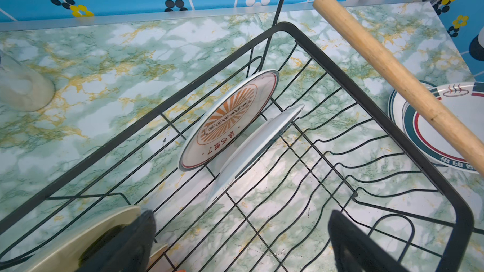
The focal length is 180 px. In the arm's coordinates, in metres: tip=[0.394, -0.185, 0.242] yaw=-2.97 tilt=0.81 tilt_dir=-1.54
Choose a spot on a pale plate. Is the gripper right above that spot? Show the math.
Pale plate: pixel (53, 263)
Spot straight below the gripper: (220, 196)
Offset right in the picture ≈ -0.155 m
Offset up in the picture ≈ -0.044 m
Picture right, in the arm's axes = (cos(yaw), sin(yaw)) = (cos(-2.97), sin(-2.97)) = (-0.985, -0.171)
Picture up, in the arm's axes = (-sin(yaw), cos(yaw)) = (0.171, -0.985)
Move = offset right × picture right + offset up × picture up = -0.155 × (-0.985, -0.171) + (-0.044) × (0.171, -0.985) = (0.145, 0.070) m
Goal = tip + move = (0.394, -0.185) + (0.145, 0.070) = (0.539, -0.115) m
Length of the move = √(0.145² + 0.070²) = 0.161 m
Lined up (within 0.02 m)? 0.161 ≥ 0.02, so no
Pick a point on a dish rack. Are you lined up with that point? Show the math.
Dish rack: pixel (341, 157)
Spot straight below the gripper: (220, 196)
Offset right in the picture ≈ 0.238 m
Offset up in the picture ≈ 0.063 m
Picture right, in the arm's axes = (cos(yaw), sin(yaw)) = (cos(-2.97), sin(-2.97)) = (-0.985, -0.171)
Picture up, in the arm's axes = (-sin(yaw), cos(yaw)) = (0.171, -0.985)
Move = offset right × picture right + offset up × picture up = 0.238 × (-0.985, -0.171) + 0.063 × (0.171, -0.985) = (-0.224, -0.103) m
Goal = tip + move = (0.394, -0.185) + (-0.224, -0.103) = (0.170, -0.288) m
Length of the move = √((-0.224)² + (-0.103)²) = 0.247 m
Lined up (within 0.02 m)? 0.247 ≥ 0.02, so no
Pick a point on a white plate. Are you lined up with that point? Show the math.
White plate: pixel (216, 121)
Spot straight below the gripper: (220, 196)
Offset right in the picture ≈ -0.012 m
Offset up in the picture ≈ 0.089 m
Picture right, in the arm's axes = (cos(yaw), sin(yaw)) = (cos(-2.97), sin(-2.97)) = (-0.985, -0.171)
Picture up, in the arm's axes = (-sin(yaw), cos(yaw)) = (0.171, -0.985)
Move = offset right × picture right + offset up × picture up = -0.012 × (-0.985, -0.171) + 0.089 × (0.171, -0.985) = (0.027, -0.086) m
Goal = tip + move = (0.394, -0.185) + (0.027, -0.086) = (0.421, -0.271) m
Length of the move = √(0.027² + (-0.086)²) = 0.090 m
Lined up (within 0.02 m)? 0.090 ≥ 0.02, so no
